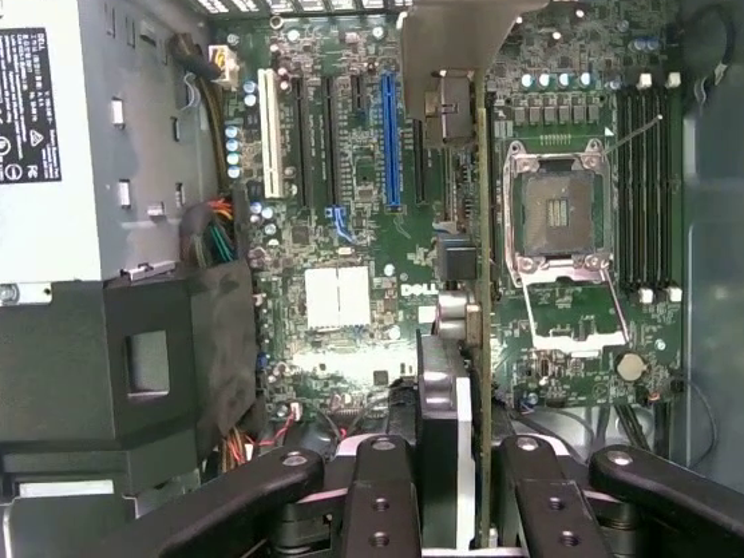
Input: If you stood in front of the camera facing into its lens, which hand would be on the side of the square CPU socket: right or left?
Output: left
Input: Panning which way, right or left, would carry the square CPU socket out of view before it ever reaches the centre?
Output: left
